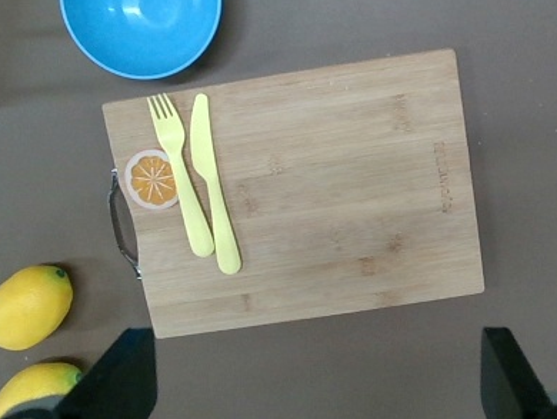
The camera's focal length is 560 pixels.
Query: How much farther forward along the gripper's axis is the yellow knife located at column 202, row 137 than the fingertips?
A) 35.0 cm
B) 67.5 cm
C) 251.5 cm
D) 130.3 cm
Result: A)
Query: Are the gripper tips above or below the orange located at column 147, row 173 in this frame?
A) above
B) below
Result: B)
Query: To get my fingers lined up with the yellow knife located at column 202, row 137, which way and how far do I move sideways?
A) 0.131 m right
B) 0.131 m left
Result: B)
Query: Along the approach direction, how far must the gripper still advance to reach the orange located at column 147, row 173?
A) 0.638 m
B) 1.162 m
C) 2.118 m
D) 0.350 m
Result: D)
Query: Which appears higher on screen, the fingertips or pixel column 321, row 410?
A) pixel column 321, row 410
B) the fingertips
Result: B)
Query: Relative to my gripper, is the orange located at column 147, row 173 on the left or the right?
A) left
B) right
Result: A)
